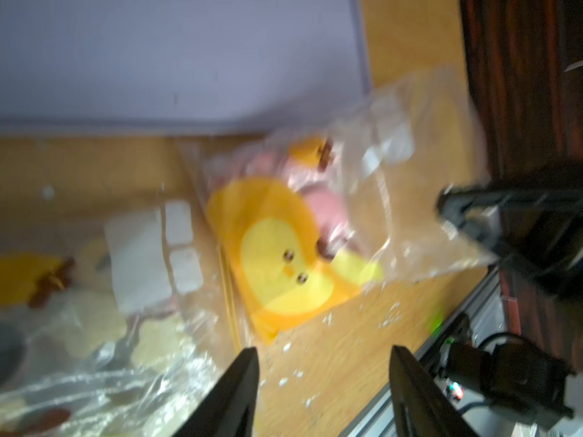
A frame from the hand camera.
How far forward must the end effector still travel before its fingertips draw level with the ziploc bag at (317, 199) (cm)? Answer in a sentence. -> Projected onto the approach axis, the distance from the fingertips to the ziploc bag at (317, 199) comes to 8.8cm.
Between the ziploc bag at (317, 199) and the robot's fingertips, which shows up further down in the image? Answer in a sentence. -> In the image, the robot's fingertips appear further down.
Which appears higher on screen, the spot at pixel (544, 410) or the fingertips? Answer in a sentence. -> In the picture, the fingertips appear higher than the spot at pixel (544, 410).
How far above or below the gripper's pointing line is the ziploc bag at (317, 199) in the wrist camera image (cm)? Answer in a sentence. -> The end-effector-frame vertical offset from the gripper line to the ziploc bag at (317, 199) comes out to 2.7cm up.
